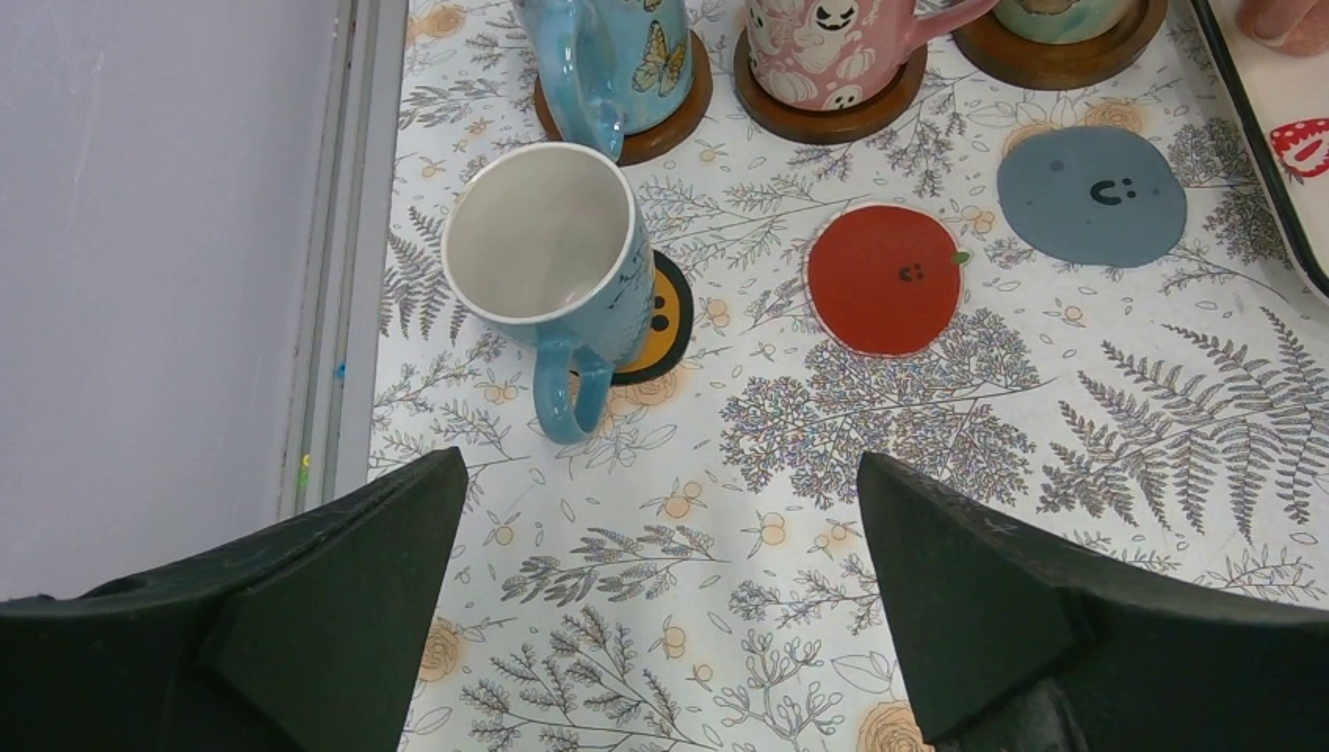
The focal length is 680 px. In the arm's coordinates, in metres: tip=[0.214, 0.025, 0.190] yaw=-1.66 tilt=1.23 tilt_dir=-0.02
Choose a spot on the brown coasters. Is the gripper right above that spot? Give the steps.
Brown coasters: pixel (817, 122)
Going straight down, the gripper lands at: (729, 553)
Gap right in the picture ≈ 0.057 m
Gap up in the picture ≈ 0.231 m
Picture right, in the arm's axes = (cos(yaw), sin(yaw)) = (cos(-1.66), sin(-1.66)) = (-0.089, -0.996)
Picture up, in the arm's axes = (-sin(yaw), cos(yaw)) = (0.996, -0.089)
Move = gap right · picture right + gap up · picture up = 0.057 · (-0.089, -0.996) + 0.231 · (0.996, -0.089) = (0.225, -0.077) m
New position = tip + move = (0.214, 0.025) + (0.225, -0.077) = (0.439, -0.052) m
Distance to move = √(0.225² + (-0.077)²) = 0.238 m
Lined up (within 0.02 m)? 0.238 ≥ 0.02, so no
